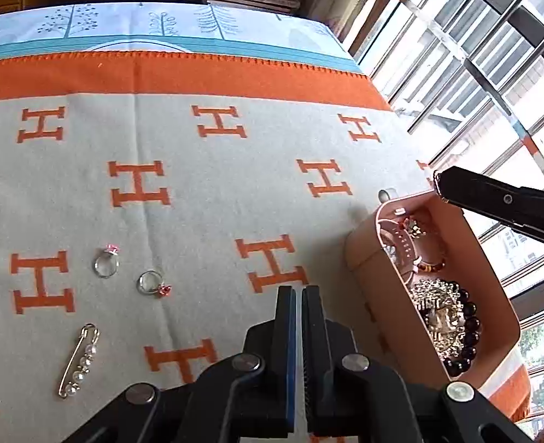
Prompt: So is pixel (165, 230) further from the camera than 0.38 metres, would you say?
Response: No

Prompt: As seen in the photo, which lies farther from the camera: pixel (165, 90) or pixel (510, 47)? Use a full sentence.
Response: Depth comparison of pixel (165, 90) and pixel (510, 47): the farther is pixel (510, 47).

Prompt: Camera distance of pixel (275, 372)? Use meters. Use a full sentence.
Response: Looking through the camera, pixel (275, 372) is about 0.074 metres away.

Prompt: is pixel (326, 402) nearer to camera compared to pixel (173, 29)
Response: Yes

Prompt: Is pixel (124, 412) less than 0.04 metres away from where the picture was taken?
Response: No

